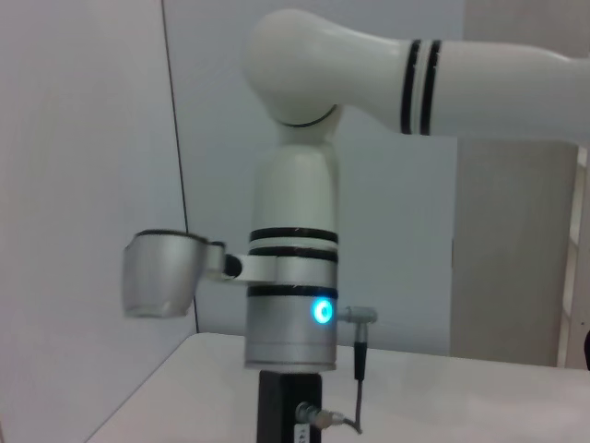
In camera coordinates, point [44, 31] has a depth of 59 cm.
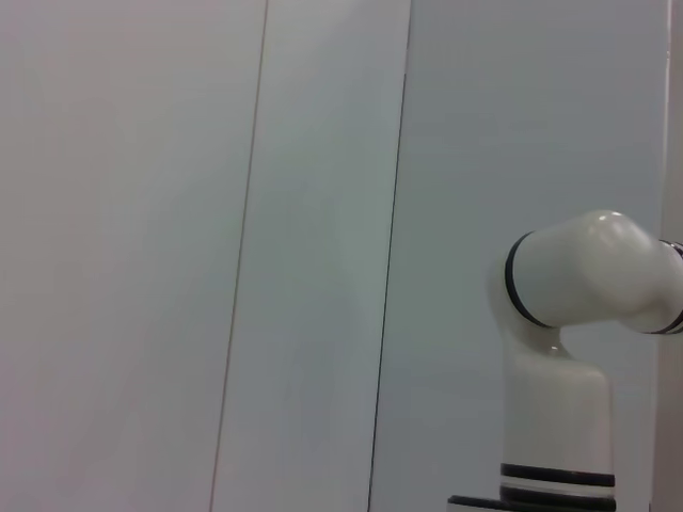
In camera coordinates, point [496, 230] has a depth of 101 cm.
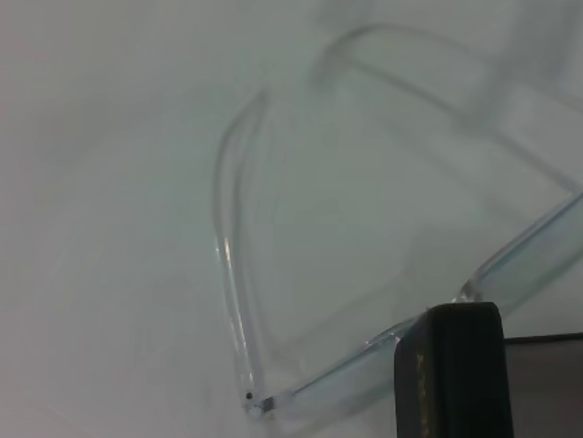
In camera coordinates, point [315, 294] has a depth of 35 cm.
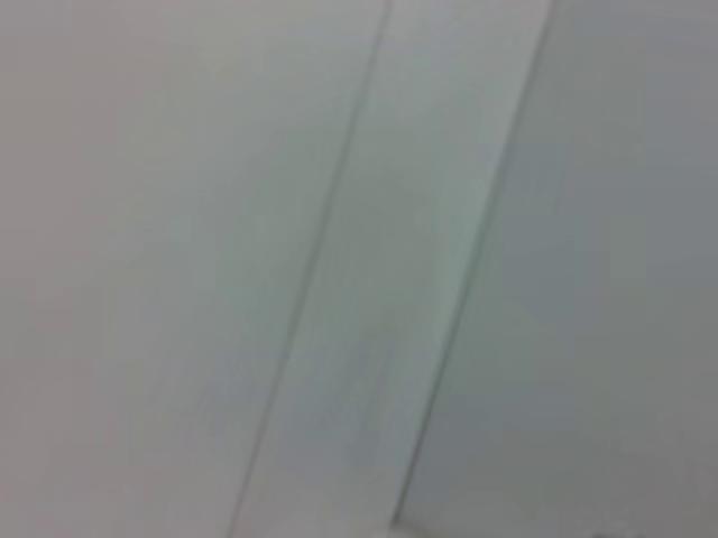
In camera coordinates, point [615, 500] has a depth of 87 cm.
